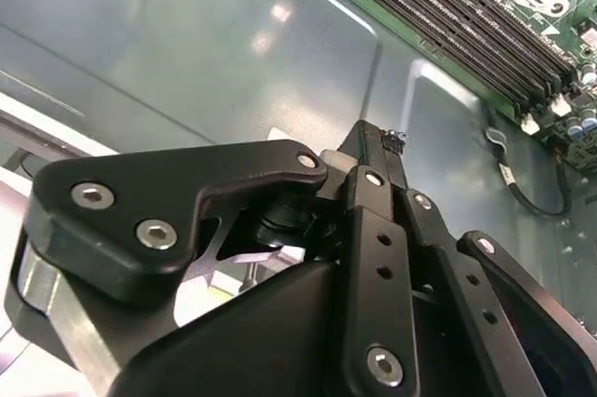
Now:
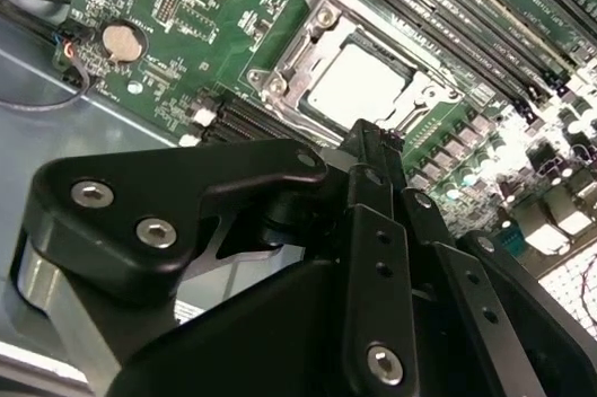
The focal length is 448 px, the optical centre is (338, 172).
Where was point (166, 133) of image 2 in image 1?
out of view
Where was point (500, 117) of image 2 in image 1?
out of view
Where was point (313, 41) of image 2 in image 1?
out of view
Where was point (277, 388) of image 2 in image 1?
on the gripper
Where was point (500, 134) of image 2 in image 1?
out of view
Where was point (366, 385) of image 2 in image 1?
on the gripper
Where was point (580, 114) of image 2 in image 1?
out of view
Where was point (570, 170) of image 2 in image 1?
out of view
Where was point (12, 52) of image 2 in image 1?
out of view
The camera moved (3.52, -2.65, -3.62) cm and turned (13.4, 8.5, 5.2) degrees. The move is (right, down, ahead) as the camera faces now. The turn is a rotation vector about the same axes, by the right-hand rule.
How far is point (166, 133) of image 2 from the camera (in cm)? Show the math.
In image 1: out of view, so can't triangulate
Depth by eye ~ 26.8 cm
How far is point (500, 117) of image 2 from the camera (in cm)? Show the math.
In image 1: out of view, so can't triangulate
Depth by eye ~ 25.5 cm
